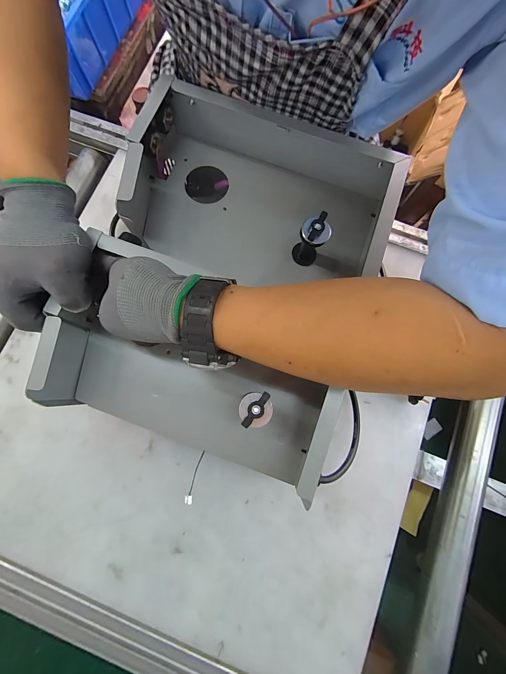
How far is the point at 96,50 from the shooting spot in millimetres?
454

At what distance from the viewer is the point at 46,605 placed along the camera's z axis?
0.33 meters

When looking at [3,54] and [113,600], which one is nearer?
[3,54]

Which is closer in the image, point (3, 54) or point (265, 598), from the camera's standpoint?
point (3, 54)

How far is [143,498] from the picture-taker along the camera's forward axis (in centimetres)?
35.9

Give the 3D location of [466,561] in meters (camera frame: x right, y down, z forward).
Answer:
(0.282, 0.296, 0.358)

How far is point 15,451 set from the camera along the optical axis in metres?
0.36

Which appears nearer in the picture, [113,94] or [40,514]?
[40,514]

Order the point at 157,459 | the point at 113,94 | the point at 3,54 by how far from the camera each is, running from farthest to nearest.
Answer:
1. the point at 113,94
2. the point at 157,459
3. the point at 3,54

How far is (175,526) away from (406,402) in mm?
351

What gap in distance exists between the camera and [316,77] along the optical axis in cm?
21.5

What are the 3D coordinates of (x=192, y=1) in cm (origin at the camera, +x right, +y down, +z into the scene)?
(-4.3, -23.9, 19.3)

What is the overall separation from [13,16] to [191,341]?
294 mm

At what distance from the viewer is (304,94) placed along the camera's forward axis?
24.1 cm

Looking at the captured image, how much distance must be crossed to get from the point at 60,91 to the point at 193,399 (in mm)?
327

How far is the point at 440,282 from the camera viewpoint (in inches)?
6.84

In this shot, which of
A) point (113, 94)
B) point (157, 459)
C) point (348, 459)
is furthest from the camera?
point (113, 94)

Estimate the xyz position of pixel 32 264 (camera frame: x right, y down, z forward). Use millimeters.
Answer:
(-178, -59, 219)

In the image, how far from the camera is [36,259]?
22.1cm

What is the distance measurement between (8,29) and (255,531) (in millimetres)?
551

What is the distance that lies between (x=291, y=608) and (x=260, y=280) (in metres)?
0.40

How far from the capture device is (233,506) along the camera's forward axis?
36.0 centimetres

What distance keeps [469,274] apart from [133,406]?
31.0 centimetres
